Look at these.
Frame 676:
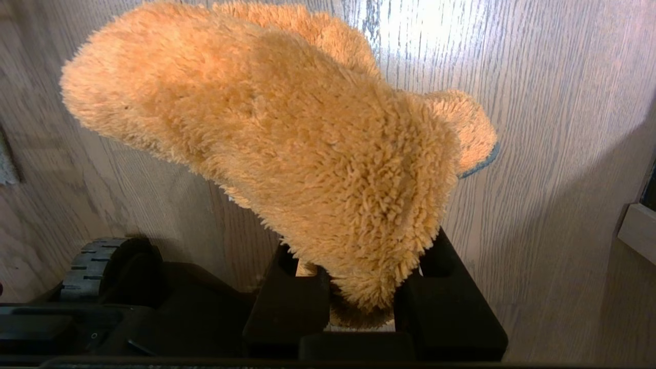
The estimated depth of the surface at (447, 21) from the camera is 384 millimetres.
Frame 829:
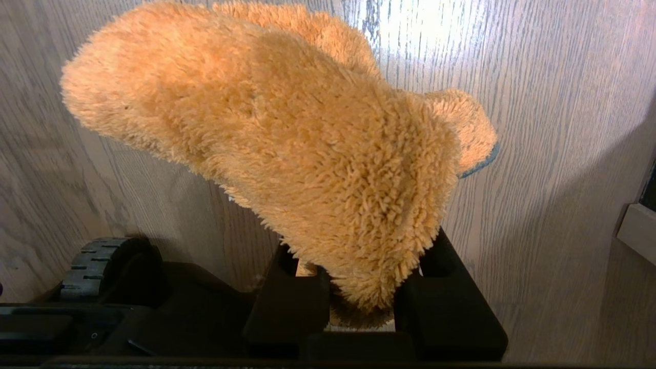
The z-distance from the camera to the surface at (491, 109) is 423 millimetres.
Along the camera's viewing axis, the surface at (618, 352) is 612 millimetres out.
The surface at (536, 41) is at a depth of 390 millimetres.
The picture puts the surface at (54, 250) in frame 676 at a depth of 558 millimetres.
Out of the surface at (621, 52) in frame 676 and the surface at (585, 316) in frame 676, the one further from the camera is the surface at (585, 316) in frame 676.
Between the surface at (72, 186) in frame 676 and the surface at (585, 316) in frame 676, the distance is 887 millimetres.
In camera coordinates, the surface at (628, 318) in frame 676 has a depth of 584 millimetres.
